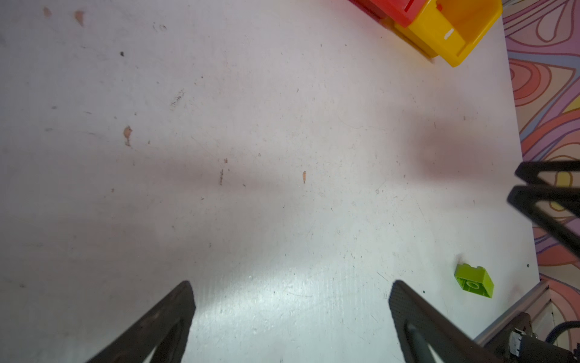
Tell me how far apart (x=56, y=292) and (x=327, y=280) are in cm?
16.8

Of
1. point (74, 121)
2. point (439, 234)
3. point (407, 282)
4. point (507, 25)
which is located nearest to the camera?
point (74, 121)

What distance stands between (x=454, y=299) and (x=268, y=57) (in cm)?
36.6

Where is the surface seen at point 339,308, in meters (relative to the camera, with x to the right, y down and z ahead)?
(0.042, 0.108, 0.181)

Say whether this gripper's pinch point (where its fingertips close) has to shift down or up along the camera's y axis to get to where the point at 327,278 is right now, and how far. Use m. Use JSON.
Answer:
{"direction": "down", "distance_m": 0.031}

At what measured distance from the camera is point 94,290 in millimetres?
105

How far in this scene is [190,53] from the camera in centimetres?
13.9

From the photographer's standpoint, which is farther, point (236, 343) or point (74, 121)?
point (236, 343)

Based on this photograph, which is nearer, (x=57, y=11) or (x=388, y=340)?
(x=57, y=11)

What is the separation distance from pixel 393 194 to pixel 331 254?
10.7cm

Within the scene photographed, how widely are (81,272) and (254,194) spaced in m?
0.099

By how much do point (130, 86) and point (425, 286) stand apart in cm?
33.8

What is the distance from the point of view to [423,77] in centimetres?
29.7

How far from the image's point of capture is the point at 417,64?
0.958 ft

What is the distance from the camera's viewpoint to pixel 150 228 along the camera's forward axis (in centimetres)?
11.9

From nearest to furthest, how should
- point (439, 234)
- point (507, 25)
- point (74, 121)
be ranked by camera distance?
point (74, 121) < point (439, 234) < point (507, 25)

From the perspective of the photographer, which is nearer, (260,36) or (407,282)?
(260,36)

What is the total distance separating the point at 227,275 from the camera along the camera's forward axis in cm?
13.7

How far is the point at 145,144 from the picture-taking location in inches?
4.78

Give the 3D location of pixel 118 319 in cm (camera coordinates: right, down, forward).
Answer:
(-9.2, 7.0, 10.8)

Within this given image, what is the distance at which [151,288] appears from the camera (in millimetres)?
116

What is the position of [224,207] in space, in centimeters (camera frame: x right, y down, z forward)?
(-4.6, 1.9, 14.0)

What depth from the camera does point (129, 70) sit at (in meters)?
0.121

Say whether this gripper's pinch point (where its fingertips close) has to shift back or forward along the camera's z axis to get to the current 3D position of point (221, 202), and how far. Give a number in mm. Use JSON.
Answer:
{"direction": "forward", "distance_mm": 46}

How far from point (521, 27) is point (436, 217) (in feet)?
2.254

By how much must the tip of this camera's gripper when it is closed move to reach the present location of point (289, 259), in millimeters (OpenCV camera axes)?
(-1, 9, 67)

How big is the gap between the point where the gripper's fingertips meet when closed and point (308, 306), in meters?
0.087
